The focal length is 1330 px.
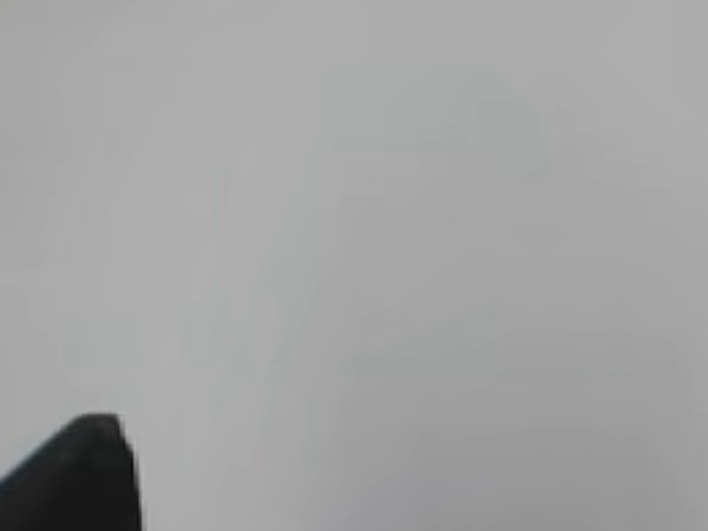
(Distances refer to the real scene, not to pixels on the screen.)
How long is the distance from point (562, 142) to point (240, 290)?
0.363 ft

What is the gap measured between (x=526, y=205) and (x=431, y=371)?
65 mm

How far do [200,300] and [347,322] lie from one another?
0.136ft

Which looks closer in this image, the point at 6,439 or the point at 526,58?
the point at 6,439

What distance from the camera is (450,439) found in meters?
0.356

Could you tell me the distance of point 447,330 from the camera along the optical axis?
37.4 centimetres

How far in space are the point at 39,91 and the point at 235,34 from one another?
0.208 ft

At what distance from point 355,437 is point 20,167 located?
133 mm

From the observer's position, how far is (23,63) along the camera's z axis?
43.1 centimetres

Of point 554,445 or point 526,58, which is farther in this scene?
point 526,58

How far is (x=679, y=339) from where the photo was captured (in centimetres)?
37.2

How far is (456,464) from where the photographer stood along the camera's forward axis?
352 millimetres

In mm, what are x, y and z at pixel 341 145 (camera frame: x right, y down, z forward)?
(-4, -37, 412)

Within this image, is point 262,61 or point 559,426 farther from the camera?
point 262,61

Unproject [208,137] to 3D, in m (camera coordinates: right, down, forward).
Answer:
(-0.044, -0.039, 0.414)

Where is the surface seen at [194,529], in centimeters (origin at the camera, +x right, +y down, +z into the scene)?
(-3.9, 6.6, 34.3)

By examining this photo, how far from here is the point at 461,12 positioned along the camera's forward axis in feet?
1.459

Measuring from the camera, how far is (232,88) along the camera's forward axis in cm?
42.6

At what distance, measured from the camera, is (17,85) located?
1.396 ft

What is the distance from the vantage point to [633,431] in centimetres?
35.6
